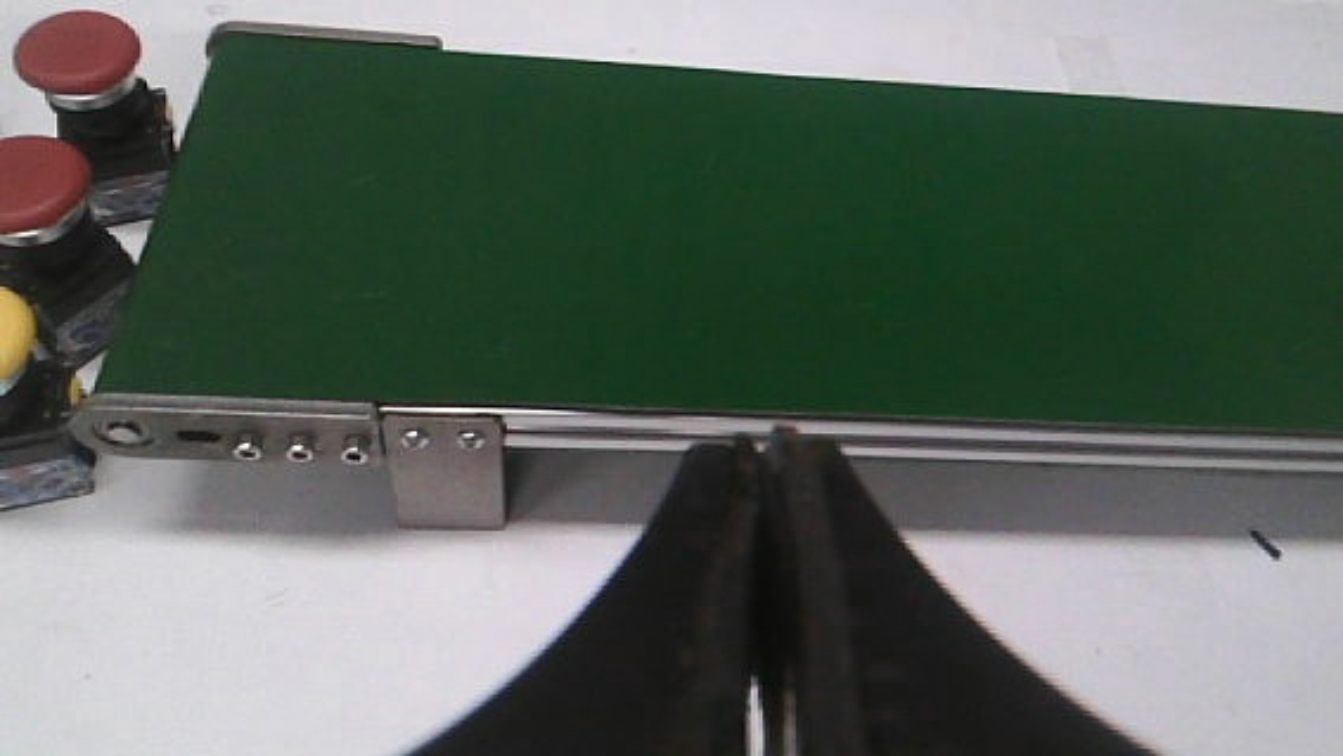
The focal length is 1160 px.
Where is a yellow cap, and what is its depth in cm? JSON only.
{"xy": [17, 325], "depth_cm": 32.1}
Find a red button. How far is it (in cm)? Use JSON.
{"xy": [76, 53], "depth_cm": 38.6}
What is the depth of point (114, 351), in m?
0.325
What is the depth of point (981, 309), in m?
0.381
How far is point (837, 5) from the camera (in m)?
0.577
